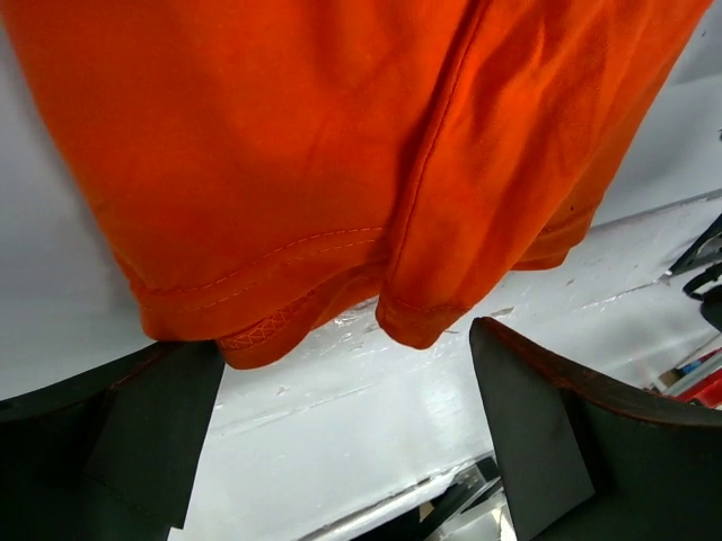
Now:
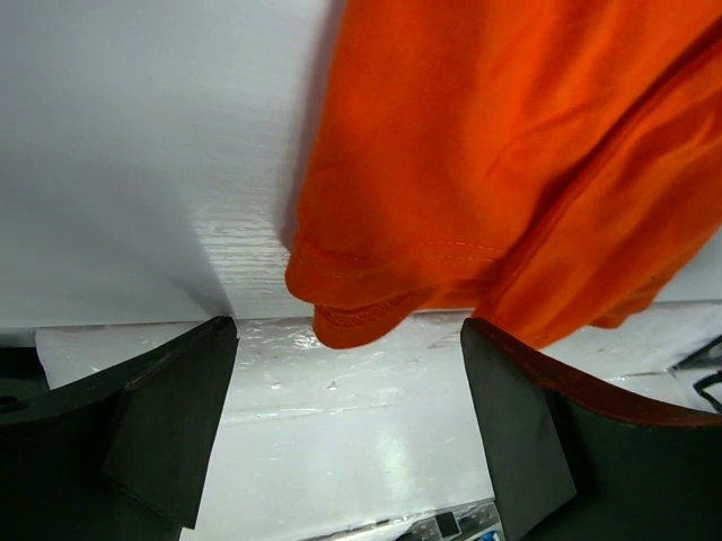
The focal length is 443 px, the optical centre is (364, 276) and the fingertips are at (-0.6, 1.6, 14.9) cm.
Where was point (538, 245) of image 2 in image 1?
[409, 215]
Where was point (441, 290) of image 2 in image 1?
[340, 282]
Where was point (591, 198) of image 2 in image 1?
[452, 150]
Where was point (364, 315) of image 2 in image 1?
[258, 331]
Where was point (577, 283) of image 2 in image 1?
[472, 242]
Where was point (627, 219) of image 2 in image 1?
[503, 161]
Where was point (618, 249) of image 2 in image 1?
[506, 195]
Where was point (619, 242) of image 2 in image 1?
[506, 187]
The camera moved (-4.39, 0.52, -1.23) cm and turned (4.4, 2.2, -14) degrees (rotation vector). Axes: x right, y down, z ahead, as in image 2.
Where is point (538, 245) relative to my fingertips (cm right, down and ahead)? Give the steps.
Same point in image 1: (409, 215)
Lens distortion: small
Corrected for the turn = (409, 215) rotated by (-4.4, -2.2, 14) degrees = (401, 260)
Parallax in x = 401 - 538 = -137 px
Pixels from centre = 401 - 364 = 37 px
Depth = (focal length * move right - pixels from centre * move ahead) / parallax = (443 * (-4.39) - 37 * (-1.23)) / (-137) = (-1944.77 - (-45.51)) / (-137) = -1899.26 / (-137) = 13.9 cm
Right of the camera = (x - centre x) * depth / focal length = (538 - 364) * 13.9 / 443 = 5.5 cm
Down from the camera = (y - centre y) * depth / focal length = (245 - 276) * 13.9 / 443 = -1.0 cm
From the fingertips = (right, down, depth) - fingertips = (5.5, -1.0, 13.9) - (-0.6, 1.6, 14.9) = (6.1, -2.6, -1.0) cm
Between the fingers? no
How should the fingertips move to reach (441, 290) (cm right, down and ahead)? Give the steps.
Same point in image 1: (340, 282)
Lens distortion: small
Corrected for the turn = (340, 282) rotated by (-4.4, -2.2, 14) degrees = (318, 308)
Parallax in x = 318 - 441 = -123 px
Pixels from centre = 318 - 364 = -46 px
Depth = (focal length * move right - pixels from centre * move ahead) / parallax = (443 * (-4.39) - (-46) * (-1.23)) / (-123) = (-1944.77 - 56.58) / (-123) = -2001.35 / (-123) = 16.3 cm
Right of the camera = (x - centre x) * depth / focal length = (441 - 364) * 16.3 / 443 = 2.8 cm
Down from the camera = (y - centre y) * depth / focal length = (290 - 276) * 16.3 / 443 = 0.5 cm
From the fingertips = (right, down, depth) - fingertips = (2.8, 0.5, 16.3) - (-0.6, 1.6, 14.9) = (3.4, -1.1, 1.4) cm
Between the fingers? no
